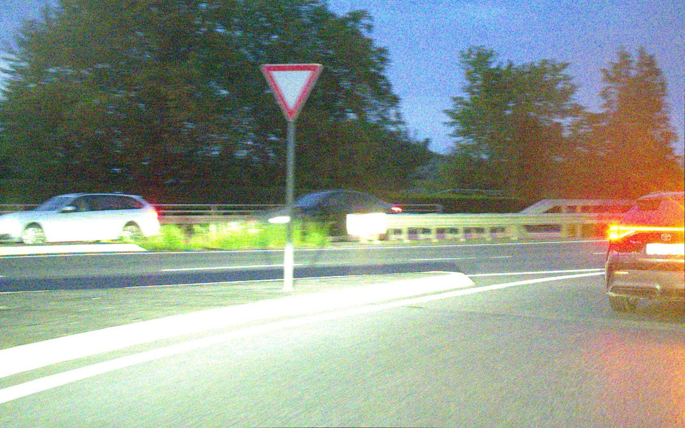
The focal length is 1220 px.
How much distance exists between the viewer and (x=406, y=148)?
64785 millimetres

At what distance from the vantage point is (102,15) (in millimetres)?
49886

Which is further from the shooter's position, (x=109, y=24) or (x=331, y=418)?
(x=109, y=24)

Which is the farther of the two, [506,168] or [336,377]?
[506,168]

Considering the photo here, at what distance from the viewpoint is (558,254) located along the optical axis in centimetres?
2872

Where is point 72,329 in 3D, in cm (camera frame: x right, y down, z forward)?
(-257, 115, 1173)

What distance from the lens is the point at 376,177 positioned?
59332mm

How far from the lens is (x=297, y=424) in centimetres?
820

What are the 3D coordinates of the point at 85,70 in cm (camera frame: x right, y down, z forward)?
(-1020, -554, 4906)

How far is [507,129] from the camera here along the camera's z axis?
74.4 m

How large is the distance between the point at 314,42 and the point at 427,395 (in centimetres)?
4816

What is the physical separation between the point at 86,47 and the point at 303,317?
1458 inches

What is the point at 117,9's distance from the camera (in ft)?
166

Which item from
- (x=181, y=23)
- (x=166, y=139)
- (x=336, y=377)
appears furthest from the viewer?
(x=166, y=139)

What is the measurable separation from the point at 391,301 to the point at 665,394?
6.95 meters

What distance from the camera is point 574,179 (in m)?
75.2

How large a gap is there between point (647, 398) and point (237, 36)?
155 feet

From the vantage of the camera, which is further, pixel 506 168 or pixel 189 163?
pixel 506 168

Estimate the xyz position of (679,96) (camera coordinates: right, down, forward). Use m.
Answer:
(21.32, -7.08, 76.79)

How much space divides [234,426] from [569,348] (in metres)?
5.43

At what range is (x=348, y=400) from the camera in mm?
9118

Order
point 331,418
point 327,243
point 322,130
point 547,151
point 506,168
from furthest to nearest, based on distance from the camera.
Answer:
point 506,168 > point 547,151 > point 322,130 > point 327,243 > point 331,418

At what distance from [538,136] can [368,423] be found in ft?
199
